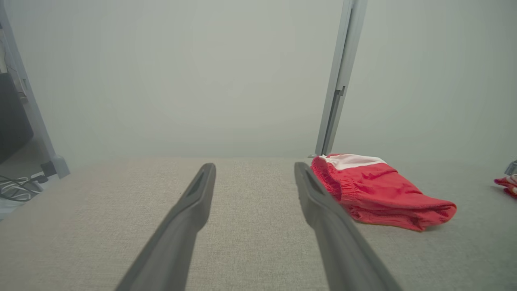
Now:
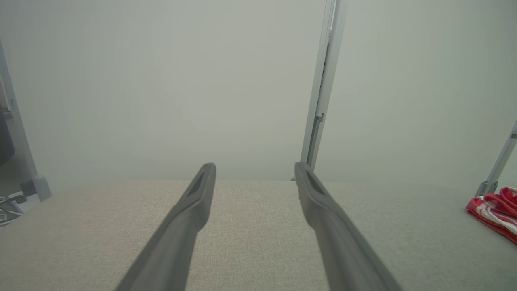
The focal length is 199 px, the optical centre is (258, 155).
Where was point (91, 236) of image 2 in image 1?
[110, 211]
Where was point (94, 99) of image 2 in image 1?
[104, 75]
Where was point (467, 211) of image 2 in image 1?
[503, 191]
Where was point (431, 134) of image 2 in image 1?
[461, 109]
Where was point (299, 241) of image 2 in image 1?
hidden
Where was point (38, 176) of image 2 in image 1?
[56, 156]
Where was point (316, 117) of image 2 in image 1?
[337, 91]
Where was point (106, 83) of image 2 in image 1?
[116, 58]
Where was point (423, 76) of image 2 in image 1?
[457, 44]
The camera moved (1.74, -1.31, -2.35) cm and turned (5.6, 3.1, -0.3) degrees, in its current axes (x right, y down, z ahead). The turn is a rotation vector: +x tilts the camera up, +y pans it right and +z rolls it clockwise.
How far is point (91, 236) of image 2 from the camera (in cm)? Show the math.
In image 1: (110, 211)
Lens distortion: too large to triangulate
Estimated depth ≈ 28.0 cm
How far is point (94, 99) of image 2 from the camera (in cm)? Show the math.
In image 1: (104, 75)
Lens distortion: too large to triangulate
Estimated depth ≈ 60.1 cm
